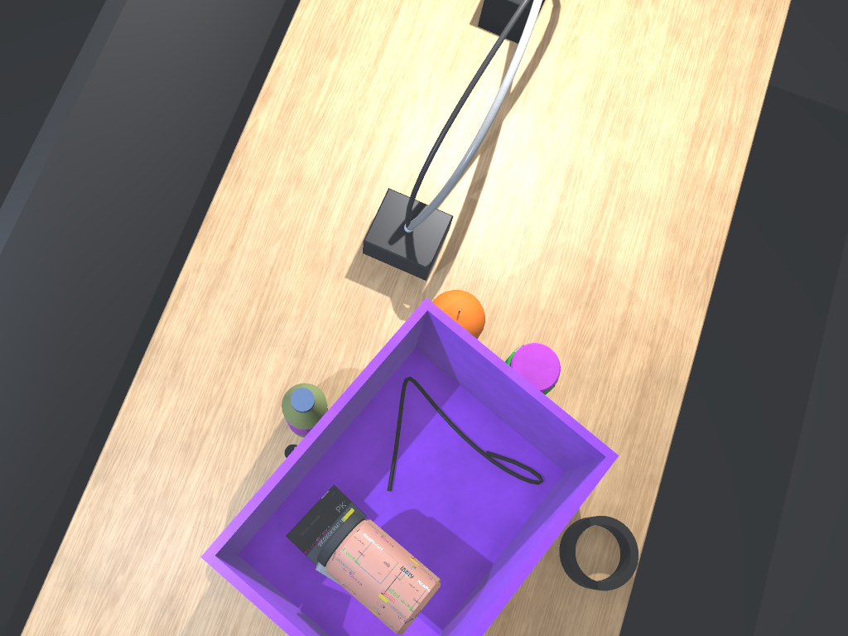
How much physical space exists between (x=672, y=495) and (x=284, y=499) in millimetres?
1169

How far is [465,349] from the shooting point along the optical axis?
1.137 metres

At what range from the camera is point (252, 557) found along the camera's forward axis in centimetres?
123.6

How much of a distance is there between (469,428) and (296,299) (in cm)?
31.4

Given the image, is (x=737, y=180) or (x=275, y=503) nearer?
(x=275, y=503)

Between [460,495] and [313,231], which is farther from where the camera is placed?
[313,231]

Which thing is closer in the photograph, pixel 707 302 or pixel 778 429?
pixel 707 302

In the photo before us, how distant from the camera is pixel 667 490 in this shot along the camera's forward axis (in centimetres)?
211.8

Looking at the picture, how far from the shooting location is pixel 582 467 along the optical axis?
1185mm

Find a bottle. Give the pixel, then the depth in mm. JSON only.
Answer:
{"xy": [303, 407], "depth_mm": 1140}

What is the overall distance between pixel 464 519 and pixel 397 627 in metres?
0.219

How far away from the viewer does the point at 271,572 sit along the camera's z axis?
1.233 metres

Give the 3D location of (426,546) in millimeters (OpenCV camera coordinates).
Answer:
(4, 316, 1258)

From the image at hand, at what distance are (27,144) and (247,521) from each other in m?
1.519

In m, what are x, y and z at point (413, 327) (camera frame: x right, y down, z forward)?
(-0.013, 0.012, 1.118)

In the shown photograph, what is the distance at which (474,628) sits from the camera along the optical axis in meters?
1.028

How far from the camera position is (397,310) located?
1340mm

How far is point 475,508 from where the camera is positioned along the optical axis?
1276mm
